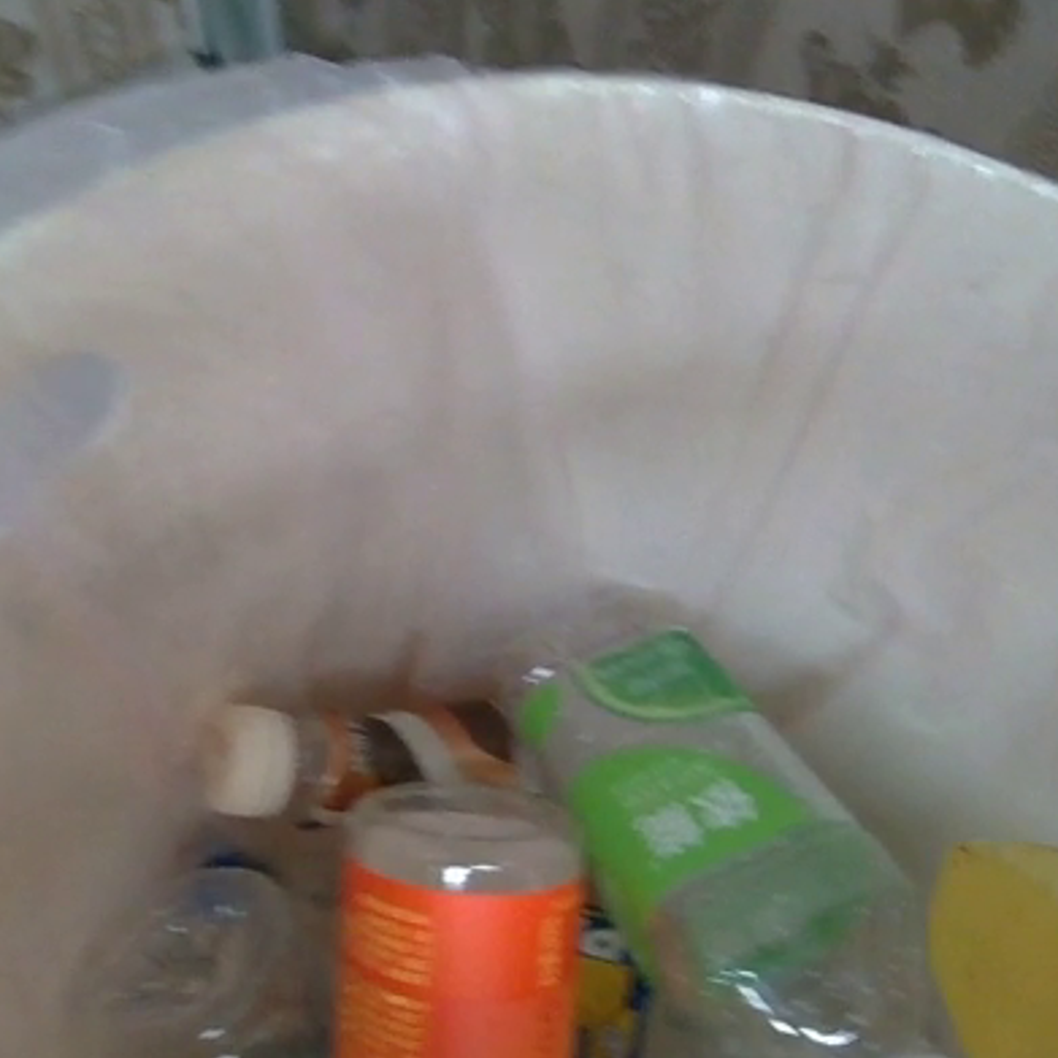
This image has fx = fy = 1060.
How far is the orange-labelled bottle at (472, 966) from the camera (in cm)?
24.5
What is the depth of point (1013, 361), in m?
0.183
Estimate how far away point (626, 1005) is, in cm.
27.0
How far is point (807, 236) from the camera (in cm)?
18.7
